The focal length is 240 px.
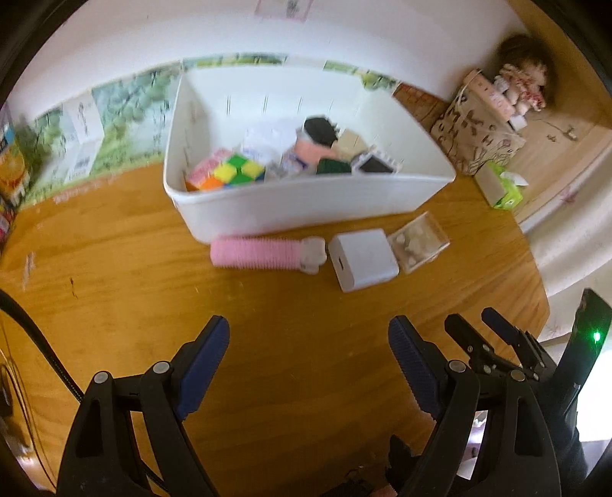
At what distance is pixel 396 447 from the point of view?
166 mm

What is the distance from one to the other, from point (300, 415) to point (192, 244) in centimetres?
19.1

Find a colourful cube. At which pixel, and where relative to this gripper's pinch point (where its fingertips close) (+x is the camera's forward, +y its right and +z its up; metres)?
(229, 174), offset (0.059, -0.067, 0.106)

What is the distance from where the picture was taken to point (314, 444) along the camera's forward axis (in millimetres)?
160

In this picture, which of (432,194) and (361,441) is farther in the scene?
(432,194)

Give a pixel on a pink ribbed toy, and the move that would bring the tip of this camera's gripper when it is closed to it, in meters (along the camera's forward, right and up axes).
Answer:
(263, 254), offset (0.073, -0.037, 0.036)

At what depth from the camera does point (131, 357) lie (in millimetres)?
153

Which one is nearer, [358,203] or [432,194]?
[358,203]

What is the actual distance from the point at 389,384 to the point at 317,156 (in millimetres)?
266

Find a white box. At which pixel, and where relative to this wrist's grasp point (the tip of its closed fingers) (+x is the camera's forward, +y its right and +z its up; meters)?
(363, 260), offset (0.086, 0.054, 0.030)

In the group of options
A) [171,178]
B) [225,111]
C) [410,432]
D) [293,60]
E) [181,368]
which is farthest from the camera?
[225,111]

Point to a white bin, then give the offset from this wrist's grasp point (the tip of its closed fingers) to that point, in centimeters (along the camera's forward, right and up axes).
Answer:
(306, 205), offset (7.2, 0.0, 7.8)

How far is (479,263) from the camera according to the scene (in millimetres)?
310

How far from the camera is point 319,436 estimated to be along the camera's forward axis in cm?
16.5

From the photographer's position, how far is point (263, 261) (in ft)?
0.659

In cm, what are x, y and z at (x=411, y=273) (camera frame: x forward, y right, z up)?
(26.2, 12.6, -2.1)

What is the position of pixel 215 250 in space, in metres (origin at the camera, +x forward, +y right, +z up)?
(0.194, -0.079, 0.004)

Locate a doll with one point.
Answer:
[522, 82]

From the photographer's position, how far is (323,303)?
22.2cm

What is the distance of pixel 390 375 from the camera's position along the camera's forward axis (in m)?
0.204

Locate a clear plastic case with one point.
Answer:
(419, 242)

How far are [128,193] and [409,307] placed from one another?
35.9 cm

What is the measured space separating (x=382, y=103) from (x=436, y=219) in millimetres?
210
